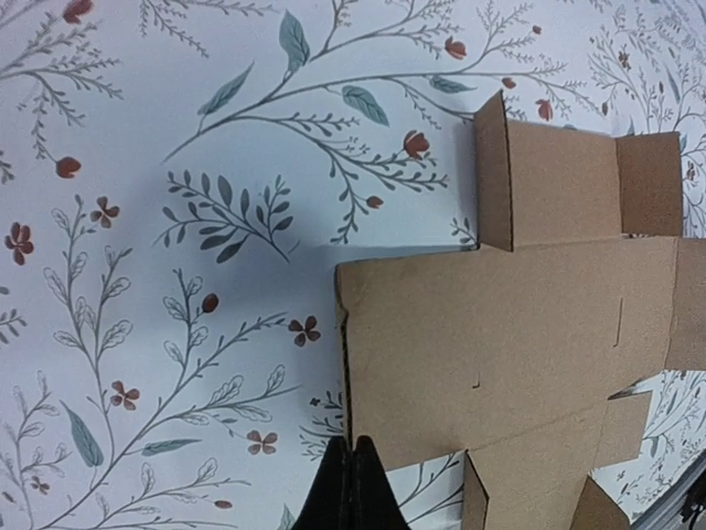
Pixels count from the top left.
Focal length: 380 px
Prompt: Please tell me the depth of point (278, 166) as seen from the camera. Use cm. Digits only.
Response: 13.8

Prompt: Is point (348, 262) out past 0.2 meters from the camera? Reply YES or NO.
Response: NO

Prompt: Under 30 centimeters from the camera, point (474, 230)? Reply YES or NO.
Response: YES

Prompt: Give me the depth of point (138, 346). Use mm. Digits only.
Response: 132

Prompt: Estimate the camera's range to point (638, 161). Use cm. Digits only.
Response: 15.8

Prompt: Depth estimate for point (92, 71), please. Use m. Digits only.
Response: 0.117

